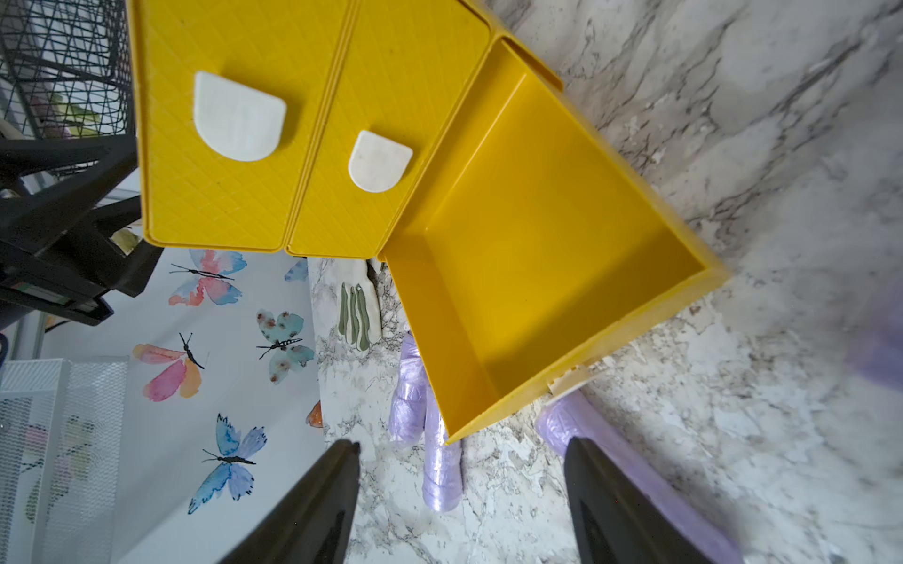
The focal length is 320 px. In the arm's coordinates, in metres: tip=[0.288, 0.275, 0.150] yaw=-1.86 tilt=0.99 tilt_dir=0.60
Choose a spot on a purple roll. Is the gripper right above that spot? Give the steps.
Purple roll: pixel (569, 418)
Where the gripper would land: (641, 388)
Gap right in the picture ~ -0.031 m
Gap up in the picture ~ -0.018 m
Picture right, in the arm's axes = (cos(yaw), sin(yaw)) = (cos(-1.86), sin(-1.86)) = (-0.285, -0.958)
Picture up, in the arm's axes = (-sin(yaw), cos(yaw)) = (0.958, -0.285)
Move = gap right * picture right + gap up * picture up = -0.031 * (-0.285, -0.958) + (-0.018) * (0.958, -0.285) = (-0.008, 0.035) m
New position = tip + move = (0.288, 0.275) + (-0.008, 0.035) = (0.280, 0.310) m
Distance to move = sqrt((-0.008)**2 + 0.035**2) = 0.036 m
Lined up (within 0.02 m)? 0.036 >= 0.02, so no
